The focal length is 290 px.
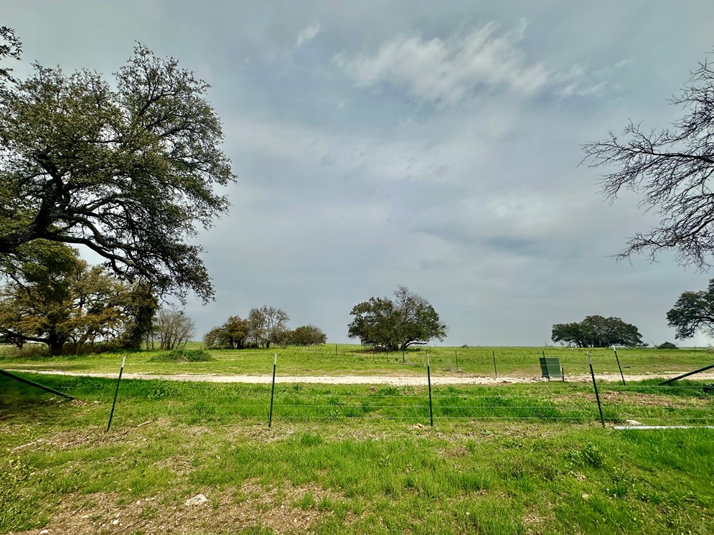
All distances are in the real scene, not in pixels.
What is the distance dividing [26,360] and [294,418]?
40.0 metres

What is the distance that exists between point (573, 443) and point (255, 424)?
7992 millimetres

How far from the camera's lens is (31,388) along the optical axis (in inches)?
435

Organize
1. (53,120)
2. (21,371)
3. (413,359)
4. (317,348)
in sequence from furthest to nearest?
(317,348), (413,359), (21,371), (53,120)

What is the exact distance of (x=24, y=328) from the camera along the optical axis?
104ft

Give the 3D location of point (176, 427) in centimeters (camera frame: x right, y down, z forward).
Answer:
(-512, 453, 816)

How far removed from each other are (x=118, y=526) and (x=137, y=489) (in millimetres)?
981

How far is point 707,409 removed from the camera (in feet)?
30.1

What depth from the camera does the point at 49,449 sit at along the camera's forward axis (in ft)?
21.8

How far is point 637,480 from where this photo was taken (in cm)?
507

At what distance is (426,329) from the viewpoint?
181 ft

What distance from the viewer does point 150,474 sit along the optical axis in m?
5.52

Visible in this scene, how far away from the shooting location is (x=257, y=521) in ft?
13.9

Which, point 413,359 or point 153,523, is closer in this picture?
point 153,523

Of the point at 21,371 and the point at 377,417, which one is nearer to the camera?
the point at 377,417

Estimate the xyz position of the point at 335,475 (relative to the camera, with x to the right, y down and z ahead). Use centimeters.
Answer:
(-40, 383, 530)

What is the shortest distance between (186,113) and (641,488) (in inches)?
667

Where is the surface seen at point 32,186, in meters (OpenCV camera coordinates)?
(-10.95, -2.71, 9.68)

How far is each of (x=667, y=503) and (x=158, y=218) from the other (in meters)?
15.2

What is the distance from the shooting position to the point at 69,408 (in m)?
9.60

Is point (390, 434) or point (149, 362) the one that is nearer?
point (390, 434)

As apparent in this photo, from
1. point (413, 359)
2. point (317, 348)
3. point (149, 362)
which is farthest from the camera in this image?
point (317, 348)

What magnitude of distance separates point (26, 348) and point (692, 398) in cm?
5966
